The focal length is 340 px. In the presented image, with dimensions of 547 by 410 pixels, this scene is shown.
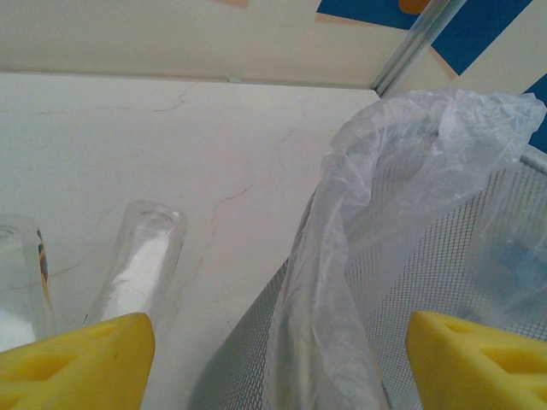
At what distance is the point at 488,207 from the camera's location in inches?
7.95

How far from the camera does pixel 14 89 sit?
415mm

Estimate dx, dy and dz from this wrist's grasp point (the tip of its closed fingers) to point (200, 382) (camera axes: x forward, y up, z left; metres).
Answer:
(0.221, -0.133, 0.071)

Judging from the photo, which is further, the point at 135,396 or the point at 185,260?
the point at 185,260

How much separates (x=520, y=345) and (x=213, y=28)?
0.559 m

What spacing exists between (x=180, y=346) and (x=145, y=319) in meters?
0.263

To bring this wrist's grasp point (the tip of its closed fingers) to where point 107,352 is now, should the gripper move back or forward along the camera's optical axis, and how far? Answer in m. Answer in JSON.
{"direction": "back", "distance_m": 0.022}

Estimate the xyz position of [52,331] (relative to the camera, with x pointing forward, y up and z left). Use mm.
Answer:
(292, -112, 194)

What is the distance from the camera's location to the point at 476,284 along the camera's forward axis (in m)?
0.225

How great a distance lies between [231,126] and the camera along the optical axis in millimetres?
523

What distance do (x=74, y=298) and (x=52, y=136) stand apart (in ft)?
0.673

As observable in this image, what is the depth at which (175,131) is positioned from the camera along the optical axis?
1.557ft

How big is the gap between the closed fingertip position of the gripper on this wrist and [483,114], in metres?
0.151

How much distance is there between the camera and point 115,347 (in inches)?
2.94

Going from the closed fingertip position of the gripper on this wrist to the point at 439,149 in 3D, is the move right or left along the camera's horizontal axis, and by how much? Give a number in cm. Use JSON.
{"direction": "right", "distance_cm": 8.2}

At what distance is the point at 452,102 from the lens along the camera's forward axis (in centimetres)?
16.5

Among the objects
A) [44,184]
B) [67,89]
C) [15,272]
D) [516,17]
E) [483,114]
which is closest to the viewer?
[483,114]

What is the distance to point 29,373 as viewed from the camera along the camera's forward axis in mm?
68

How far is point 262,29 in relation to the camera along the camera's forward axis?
0.555m

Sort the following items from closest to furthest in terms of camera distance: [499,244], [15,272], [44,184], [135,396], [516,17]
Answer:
[135,396] < [499,244] < [15,272] < [44,184] < [516,17]

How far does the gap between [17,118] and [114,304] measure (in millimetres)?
259

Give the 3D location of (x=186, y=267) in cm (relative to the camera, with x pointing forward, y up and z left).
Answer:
(37.1, -7.0, 9.6)

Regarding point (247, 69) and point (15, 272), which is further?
point (247, 69)

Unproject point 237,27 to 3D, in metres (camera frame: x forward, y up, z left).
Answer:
(0.532, 0.282, 0.059)

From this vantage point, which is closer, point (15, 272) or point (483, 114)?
point (483, 114)

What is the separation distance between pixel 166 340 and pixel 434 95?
0.305 m

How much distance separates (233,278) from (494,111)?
0.299 meters
